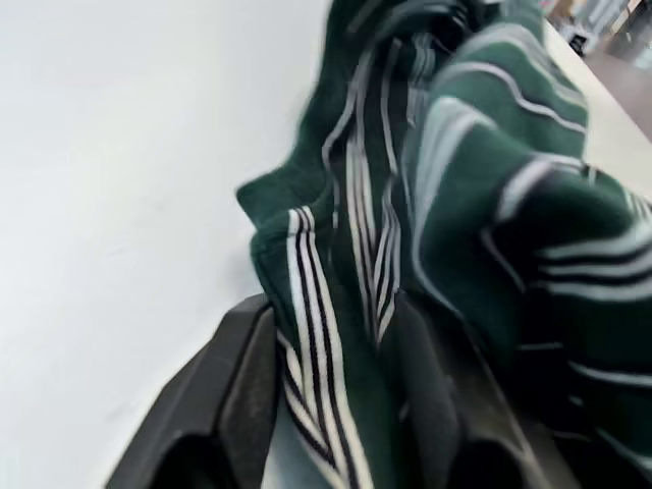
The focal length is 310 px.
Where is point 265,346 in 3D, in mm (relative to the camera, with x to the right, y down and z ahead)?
(-16, 19, 72)

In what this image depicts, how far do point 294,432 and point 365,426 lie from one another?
0.061ft

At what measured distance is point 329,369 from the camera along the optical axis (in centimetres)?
8.2

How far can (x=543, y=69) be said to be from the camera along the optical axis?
8.7cm

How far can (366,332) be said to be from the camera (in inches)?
3.60

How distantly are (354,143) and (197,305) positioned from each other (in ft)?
0.31

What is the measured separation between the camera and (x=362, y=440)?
73mm

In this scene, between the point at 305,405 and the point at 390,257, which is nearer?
the point at 305,405

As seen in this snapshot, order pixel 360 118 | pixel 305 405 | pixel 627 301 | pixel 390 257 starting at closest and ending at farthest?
pixel 627 301, pixel 305 405, pixel 390 257, pixel 360 118

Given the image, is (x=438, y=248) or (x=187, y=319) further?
(x=187, y=319)

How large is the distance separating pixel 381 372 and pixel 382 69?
0.14 meters

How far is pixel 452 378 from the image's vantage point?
0.06m

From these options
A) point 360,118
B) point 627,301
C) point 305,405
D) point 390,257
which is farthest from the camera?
point 360,118

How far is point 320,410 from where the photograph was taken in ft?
0.25

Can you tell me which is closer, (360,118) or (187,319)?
(187,319)

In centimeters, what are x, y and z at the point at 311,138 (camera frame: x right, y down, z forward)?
(-1.0, -5.5, 13.1)

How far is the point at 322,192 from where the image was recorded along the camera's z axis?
0.384 ft

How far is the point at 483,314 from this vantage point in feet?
0.23

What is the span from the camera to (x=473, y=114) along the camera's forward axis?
2.59 inches

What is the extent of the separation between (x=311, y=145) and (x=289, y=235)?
53mm

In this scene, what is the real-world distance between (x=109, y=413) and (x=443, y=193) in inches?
3.89

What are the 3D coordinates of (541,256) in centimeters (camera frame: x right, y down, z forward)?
(4.0, -0.2, 5.9)
